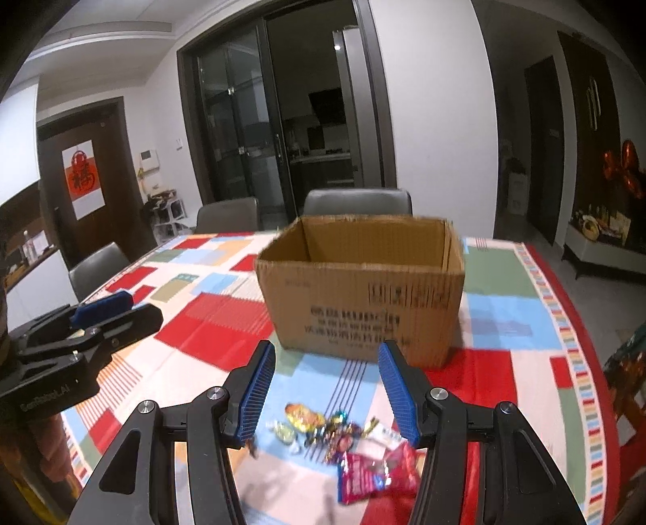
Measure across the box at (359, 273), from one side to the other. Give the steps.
Real size ≈ 20.4 cm
Opposite edges: (350, 358), (366, 215)
Size in pixels = sqrt((366 - 350)^2 + (358 - 215)^2) = 144 px
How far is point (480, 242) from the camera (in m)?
0.56
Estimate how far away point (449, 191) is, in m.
1.20
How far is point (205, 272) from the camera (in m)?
0.64
